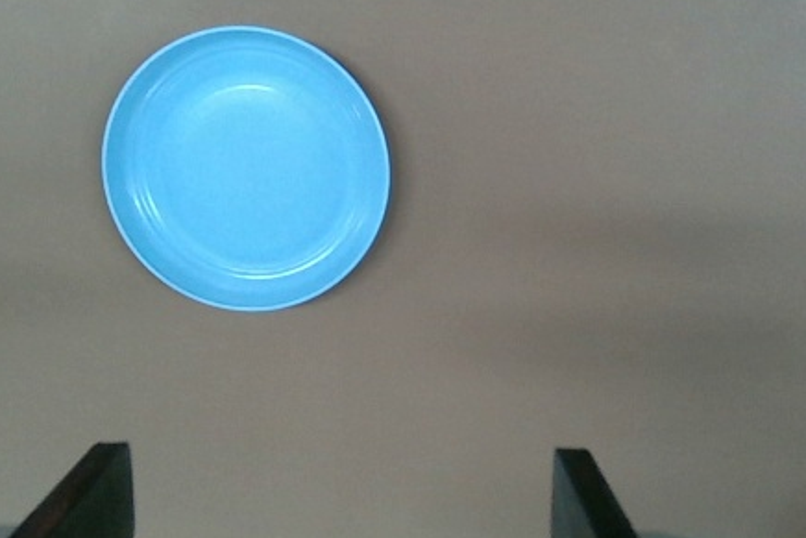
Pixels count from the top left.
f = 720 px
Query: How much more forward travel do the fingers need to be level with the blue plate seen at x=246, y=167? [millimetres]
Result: About 356 mm.
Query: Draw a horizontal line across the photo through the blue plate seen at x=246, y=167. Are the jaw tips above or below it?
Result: Below.
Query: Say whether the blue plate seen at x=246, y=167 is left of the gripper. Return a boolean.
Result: True
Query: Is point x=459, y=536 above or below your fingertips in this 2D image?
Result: Below.
